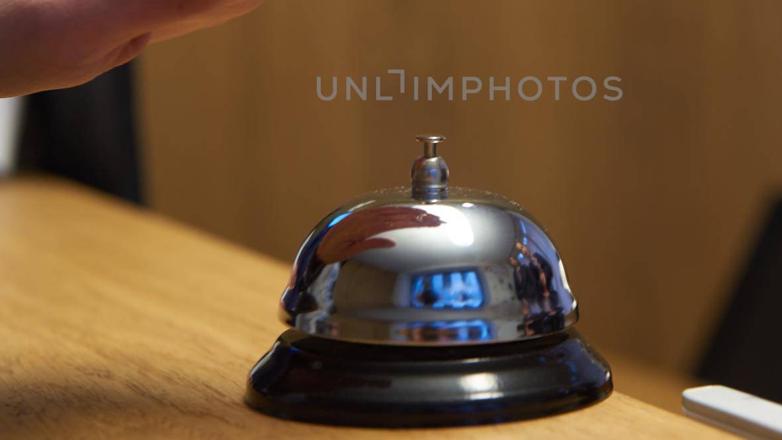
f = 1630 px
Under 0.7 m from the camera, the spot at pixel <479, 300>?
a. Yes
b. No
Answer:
a. Yes
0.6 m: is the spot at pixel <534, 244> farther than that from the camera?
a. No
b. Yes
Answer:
a. No
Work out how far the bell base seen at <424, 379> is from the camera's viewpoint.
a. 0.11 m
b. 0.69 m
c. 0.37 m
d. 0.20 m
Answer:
c. 0.37 m
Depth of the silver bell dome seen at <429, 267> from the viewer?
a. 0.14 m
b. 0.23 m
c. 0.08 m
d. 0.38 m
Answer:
d. 0.38 m
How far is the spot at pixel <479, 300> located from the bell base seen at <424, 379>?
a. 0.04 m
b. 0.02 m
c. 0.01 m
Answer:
b. 0.02 m
